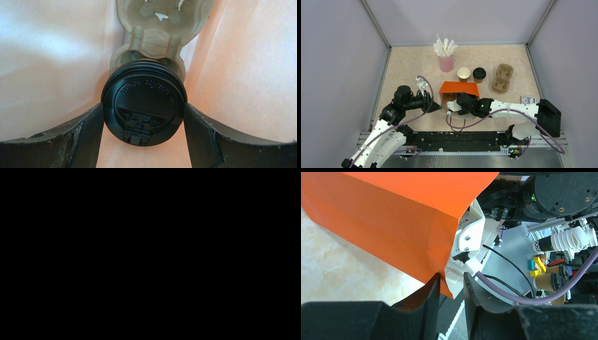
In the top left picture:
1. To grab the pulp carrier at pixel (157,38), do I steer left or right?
right
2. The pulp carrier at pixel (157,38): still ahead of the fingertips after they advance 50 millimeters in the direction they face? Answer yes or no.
Yes
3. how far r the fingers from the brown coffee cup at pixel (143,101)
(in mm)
13
